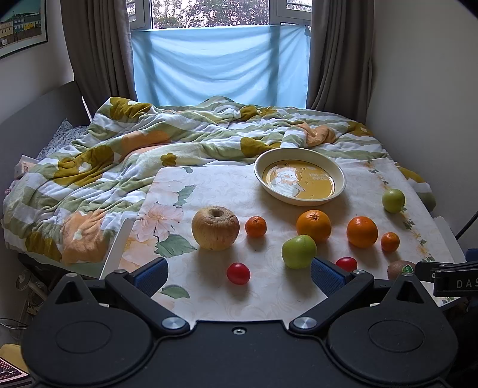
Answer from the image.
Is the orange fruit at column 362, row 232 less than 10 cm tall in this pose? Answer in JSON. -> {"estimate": true}
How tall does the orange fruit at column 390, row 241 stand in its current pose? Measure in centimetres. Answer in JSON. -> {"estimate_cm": 2.9}
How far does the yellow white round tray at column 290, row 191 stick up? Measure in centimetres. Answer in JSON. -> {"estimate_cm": 3.4}
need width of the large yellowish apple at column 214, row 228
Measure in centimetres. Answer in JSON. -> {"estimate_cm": 6.9}
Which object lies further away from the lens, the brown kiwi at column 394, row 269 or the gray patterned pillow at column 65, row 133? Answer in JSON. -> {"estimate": "gray patterned pillow"}
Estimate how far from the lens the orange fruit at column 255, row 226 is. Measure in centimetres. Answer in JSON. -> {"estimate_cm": 35.1}
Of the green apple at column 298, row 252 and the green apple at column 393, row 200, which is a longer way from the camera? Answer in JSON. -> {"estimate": "green apple at column 393, row 200"}
